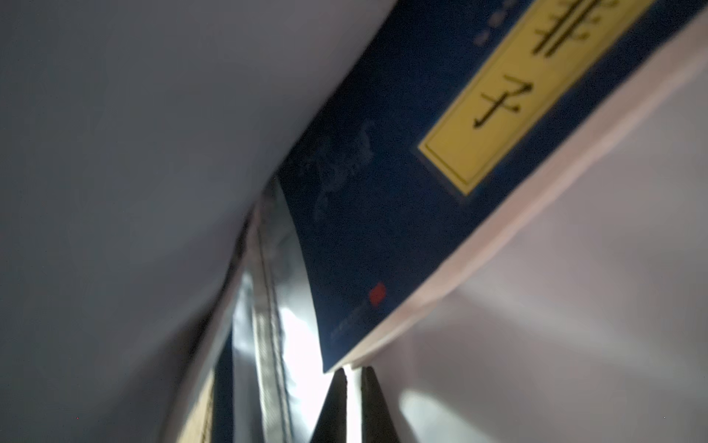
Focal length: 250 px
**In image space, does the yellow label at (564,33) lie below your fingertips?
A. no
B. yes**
A. no

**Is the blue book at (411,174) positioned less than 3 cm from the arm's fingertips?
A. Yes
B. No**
B. No

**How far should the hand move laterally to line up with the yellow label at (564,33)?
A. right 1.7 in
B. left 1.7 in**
A. right 1.7 in

